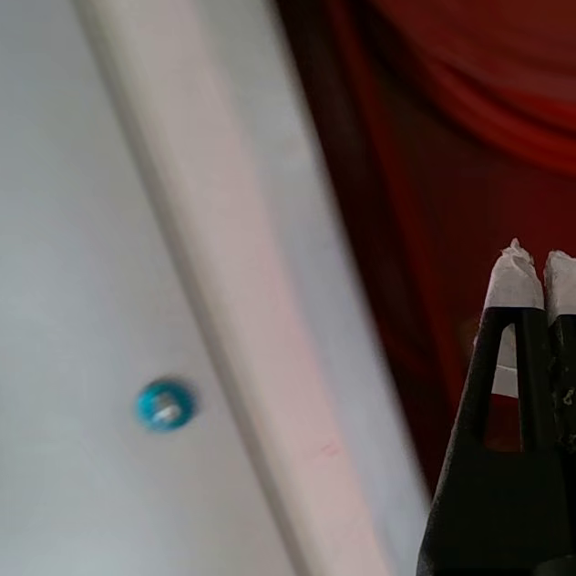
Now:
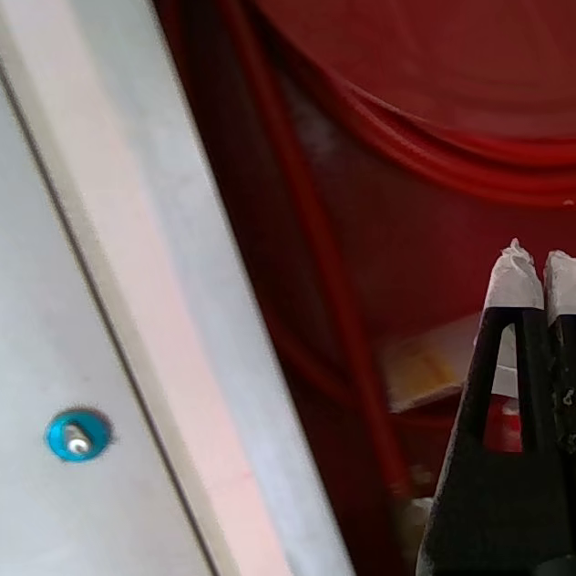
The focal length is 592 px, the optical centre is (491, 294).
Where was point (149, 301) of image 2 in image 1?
[233, 275]
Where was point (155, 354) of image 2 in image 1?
[238, 327]
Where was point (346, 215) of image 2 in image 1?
[424, 190]
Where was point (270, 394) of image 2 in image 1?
[362, 361]
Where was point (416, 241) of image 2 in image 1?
[492, 218]
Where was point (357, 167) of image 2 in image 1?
[436, 141]
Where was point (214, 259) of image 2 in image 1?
[312, 226]
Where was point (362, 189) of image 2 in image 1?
[440, 164]
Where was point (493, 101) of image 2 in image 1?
out of view
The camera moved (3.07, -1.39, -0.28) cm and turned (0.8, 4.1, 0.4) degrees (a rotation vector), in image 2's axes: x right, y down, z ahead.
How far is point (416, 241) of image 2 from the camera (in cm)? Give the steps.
Match in image 1: (492, 218)
Lens distortion: small
Corrected for the turn = (492, 218) rotated by (-0.8, -4.1, -0.4) degrees = (449, 226)
Parallax in x = 449 - 416 = 33 px
Pixels from centre = 449 - 491 = -42 px
Depth = (focal length × move right - pixels from centre × move ahead) / parallax = (592 × 3.07 - (-42) × (-0.28)) / 33 = (1817.44 - 11.76) / 33 = 1805.68 / 33 = 54.7 cm
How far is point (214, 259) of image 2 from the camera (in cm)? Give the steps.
Match in image 1: (312, 226)
Lens distortion: small
Corrected for the turn = (312, 226) rotated by (-0.8, -4.1, -0.4) degrees = (265, 234)
Parallax in x = 265 - 214 = 51 px
Pixels from centre = 265 - 491 = -226 px
Depth = (focal length × move right - pixels from centre × move ahead) / parallax = (592 × 3.07 - (-226) × (-0.28)) / 51 = (1817.44 - 63.28) / 51 = 1754.16 / 51 = 34.4 cm
